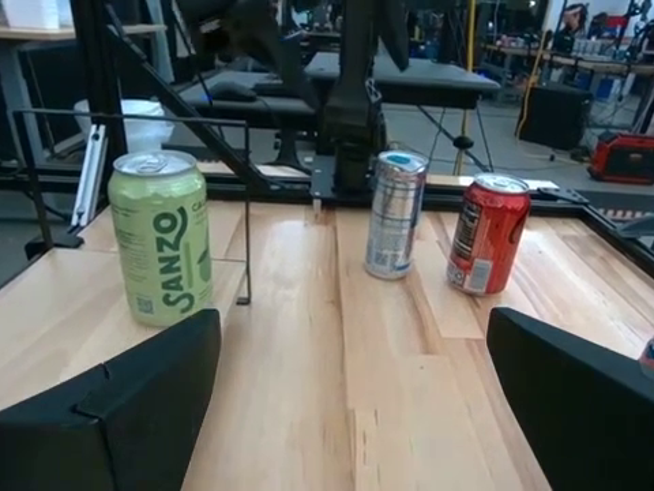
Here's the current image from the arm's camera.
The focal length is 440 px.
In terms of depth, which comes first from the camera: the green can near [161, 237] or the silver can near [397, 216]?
green can
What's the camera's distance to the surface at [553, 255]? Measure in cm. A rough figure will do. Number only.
58
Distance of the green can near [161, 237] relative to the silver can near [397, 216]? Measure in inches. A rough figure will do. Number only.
10
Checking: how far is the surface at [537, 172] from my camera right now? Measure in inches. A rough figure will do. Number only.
142
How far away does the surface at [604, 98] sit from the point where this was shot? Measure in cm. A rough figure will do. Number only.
464
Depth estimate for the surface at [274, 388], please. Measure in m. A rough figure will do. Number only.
0.35
